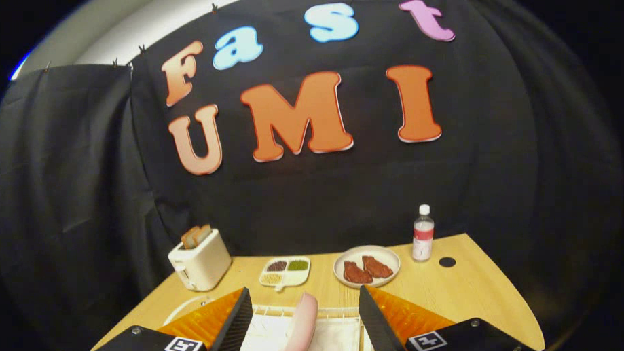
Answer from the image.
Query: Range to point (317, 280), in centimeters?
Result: 55.9
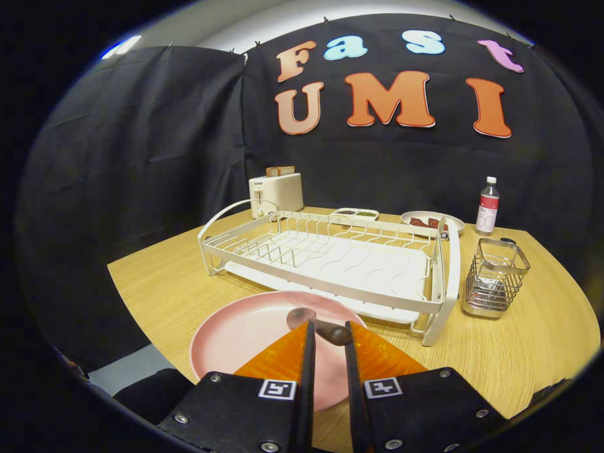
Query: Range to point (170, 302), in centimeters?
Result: 29.4
